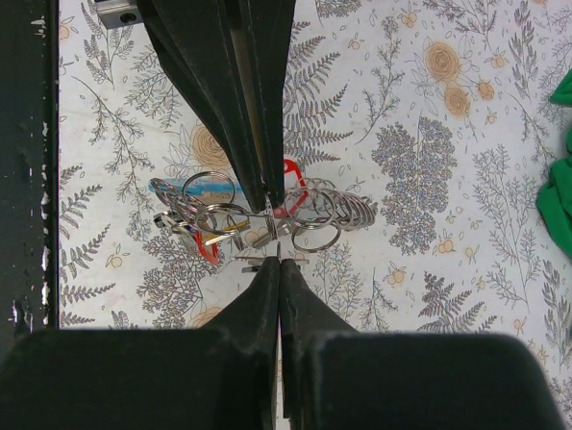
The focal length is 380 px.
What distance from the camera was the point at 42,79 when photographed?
0.873 ft

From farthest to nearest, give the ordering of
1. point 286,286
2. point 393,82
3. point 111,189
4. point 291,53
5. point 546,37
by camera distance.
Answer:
point 546,37 → point 393,82 → point 291,53 → point 111,189 → point 286,286

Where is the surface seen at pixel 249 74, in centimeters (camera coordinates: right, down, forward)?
(-1.1, -4.3, 11.5)

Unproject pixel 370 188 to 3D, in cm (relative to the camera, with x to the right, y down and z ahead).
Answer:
(7.4, -2.3, 33.1)

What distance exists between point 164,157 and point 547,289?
384 millimetres

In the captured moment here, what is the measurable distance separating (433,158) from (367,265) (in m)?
0.120

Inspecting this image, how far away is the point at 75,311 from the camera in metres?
0.259

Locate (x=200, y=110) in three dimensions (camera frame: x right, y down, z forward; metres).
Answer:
(-0.034, -0.042, 0.151)

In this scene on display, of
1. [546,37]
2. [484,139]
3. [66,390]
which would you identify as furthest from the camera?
[546,37]

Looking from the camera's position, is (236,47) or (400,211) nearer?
(236,47)

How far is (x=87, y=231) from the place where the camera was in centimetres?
26.6

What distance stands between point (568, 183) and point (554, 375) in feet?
0.620

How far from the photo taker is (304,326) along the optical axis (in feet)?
0.263

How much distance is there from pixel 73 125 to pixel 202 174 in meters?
0.098

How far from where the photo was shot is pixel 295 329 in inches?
3.09

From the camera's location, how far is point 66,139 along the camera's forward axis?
267 millimetres

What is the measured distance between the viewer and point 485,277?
0.356 meters

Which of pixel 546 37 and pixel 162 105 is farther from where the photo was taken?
pixel 546 37

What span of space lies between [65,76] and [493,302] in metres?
0.411

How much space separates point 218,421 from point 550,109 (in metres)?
0.481

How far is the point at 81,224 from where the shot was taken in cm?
26.5

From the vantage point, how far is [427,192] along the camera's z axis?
34.6 centimetres

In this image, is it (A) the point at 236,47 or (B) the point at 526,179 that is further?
(B) the point at 526,179
